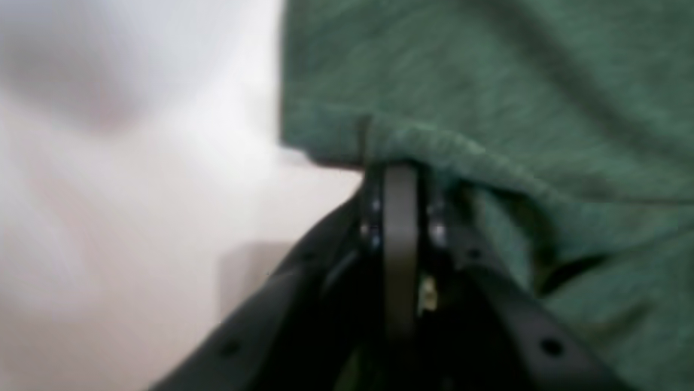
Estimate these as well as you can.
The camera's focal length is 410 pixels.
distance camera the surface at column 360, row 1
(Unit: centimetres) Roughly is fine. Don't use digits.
thirteen centimetres
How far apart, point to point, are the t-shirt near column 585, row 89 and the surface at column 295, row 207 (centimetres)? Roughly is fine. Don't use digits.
ten centimetres
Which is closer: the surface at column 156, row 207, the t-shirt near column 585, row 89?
the t-shirt near column 585, row 89
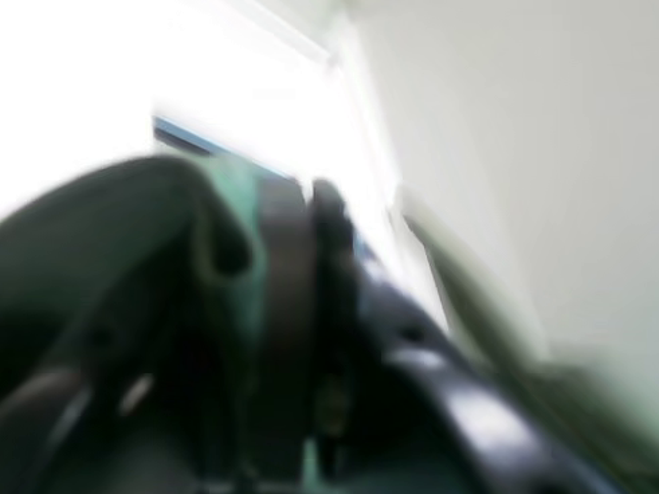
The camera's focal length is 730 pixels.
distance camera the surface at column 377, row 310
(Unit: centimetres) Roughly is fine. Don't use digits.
nine centimetres
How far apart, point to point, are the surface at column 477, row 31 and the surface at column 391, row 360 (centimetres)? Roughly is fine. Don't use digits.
eighty-six centimetres
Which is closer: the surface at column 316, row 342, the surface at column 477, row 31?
the surface at column 316, row 342
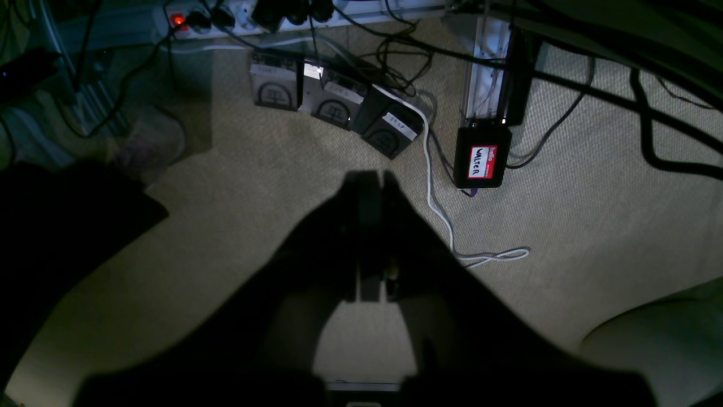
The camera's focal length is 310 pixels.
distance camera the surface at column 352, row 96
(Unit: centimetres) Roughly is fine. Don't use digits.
sixty-three centimetres
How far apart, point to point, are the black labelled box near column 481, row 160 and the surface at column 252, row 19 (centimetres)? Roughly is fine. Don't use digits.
fifty-one centimetres
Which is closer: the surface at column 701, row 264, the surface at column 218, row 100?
the surface at column 218, row 100
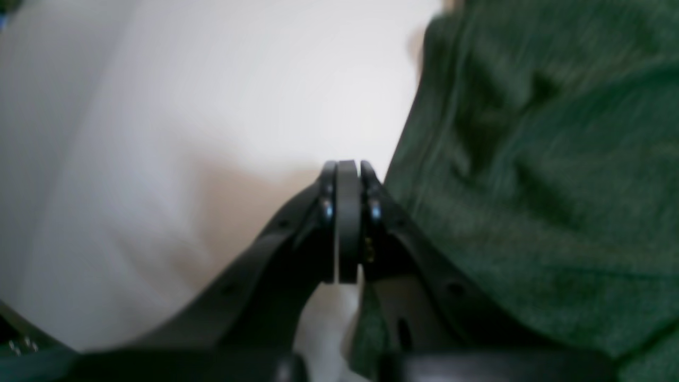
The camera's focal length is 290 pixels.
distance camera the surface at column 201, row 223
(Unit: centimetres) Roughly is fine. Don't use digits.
twenty-two centimetres
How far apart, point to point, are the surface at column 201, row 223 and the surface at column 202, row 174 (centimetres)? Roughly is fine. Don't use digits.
four centimetres
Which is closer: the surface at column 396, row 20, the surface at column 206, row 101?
the surface at column 396, row 20
